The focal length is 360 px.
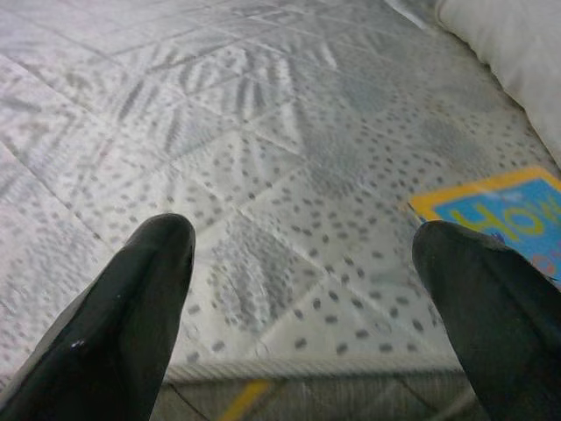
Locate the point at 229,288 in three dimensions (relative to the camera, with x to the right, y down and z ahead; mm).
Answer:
(-42, 60, 273)

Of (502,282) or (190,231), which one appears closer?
(502,282)

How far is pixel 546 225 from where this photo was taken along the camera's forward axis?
31.3 cm

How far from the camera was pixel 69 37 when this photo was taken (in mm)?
640

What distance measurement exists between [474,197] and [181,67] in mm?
451

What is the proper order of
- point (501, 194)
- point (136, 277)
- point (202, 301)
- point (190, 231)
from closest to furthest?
point (136, 277)
point (190, 231)
point (202, 301)
point (501, 194)

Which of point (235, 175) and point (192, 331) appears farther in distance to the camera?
point (235, 175)

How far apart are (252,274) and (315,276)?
0.162 feet

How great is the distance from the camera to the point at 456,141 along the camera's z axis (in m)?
0.417

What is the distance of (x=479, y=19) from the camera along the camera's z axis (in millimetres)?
520

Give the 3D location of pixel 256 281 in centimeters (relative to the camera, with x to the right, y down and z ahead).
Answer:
(-2.2, 5.5, 27.8)

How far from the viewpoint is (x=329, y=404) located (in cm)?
23.7

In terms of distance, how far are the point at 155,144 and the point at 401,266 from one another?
0.294 m

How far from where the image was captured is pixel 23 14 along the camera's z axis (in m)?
0.728

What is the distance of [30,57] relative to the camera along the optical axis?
58.1 centimetres

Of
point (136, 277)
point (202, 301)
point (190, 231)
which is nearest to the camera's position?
point (136, 277)

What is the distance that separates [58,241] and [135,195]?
7.7 centimetres

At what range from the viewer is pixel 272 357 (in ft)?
0.782

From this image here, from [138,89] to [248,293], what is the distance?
14.58 inches

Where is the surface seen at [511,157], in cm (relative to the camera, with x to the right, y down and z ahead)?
(25.7, -6.0, 40.0)

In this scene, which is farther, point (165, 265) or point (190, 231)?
point (190, 231)

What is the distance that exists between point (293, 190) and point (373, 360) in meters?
0.172

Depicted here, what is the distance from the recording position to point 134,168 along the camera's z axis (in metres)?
0.374
